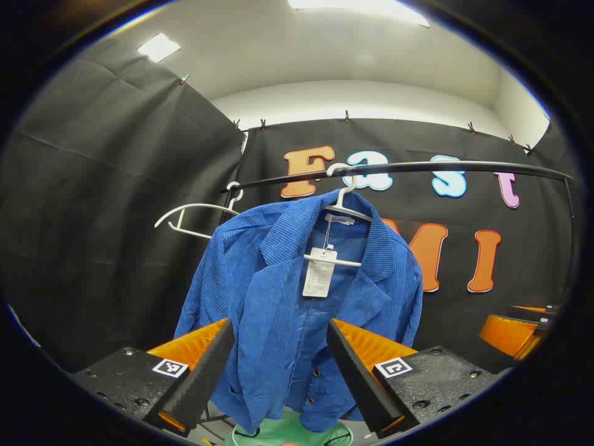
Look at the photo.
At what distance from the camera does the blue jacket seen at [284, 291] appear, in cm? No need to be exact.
25 cm
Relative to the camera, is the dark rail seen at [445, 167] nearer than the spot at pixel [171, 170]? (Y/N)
Y
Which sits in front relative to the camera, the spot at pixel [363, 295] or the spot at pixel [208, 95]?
the spot at pixel [363, 295]
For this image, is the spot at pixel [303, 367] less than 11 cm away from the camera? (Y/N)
N
